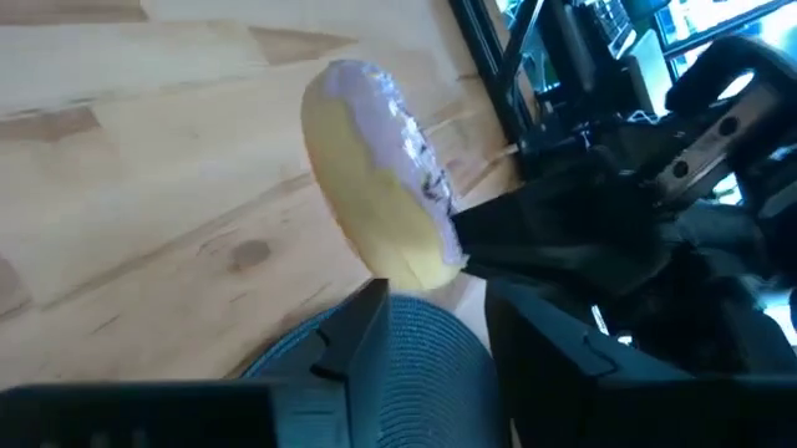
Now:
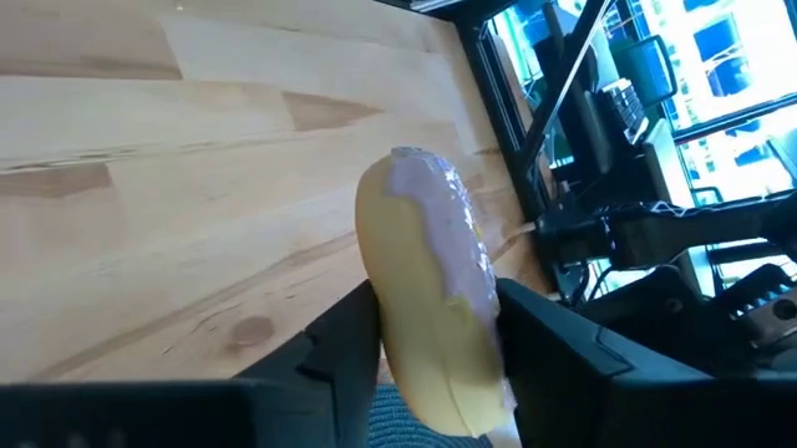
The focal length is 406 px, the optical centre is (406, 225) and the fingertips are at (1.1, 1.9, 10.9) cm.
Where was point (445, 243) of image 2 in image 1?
[372, 131]
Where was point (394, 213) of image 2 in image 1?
[330, 114]
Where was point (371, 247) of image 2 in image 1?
[315, 145]
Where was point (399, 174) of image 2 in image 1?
[332, 81]
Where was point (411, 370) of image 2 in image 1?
[372, 250]
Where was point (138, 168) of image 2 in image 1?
[122, 110]
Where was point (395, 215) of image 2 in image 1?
[331, 116]
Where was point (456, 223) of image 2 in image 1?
[382, 113]
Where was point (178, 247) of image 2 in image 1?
[171, 180]
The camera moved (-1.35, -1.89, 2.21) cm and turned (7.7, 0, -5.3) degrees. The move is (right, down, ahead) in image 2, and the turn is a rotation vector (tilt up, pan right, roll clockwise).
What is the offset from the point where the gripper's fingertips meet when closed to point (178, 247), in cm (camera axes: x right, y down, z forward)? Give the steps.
Match in image 1: (171, 180)
Lens distortion: small
Corrected for the turn = (171, 180) rotated by (-7.7, 0, 5.3) degrees = (176, 213)
Parallax in y = 213 − 247 = -34 px
Pixels from centre = 213 − 225 = -12 px
Depth = (focal length × move down − pixels from centre × move ahead) ÷ parallax = (406 × (-1.89) − (-12) × 2.21) ÷ (-34) = (-767.34 − (-26.52)) ÷ (-34) = -740.82 ÷ (-34) = 21.8 cm
Right of the camera = (x − centre x) × depth ÷ focal length = (178 − 406) × 21.8 ÷ 406 = -12.2 cm
Down from the camera = (y − centre y) × depth ÷ focal length = (247 − 225) × 21.8 ÷ 406 = 1.2 cm
Offset = (right, down, depth) − fingertips = (-12.2, 1.2, 21.8) − (1.1, 1.9, 10.9) = (-13.3, -0.7, 10.9) cm
Would closing now pinch that exact spot? no
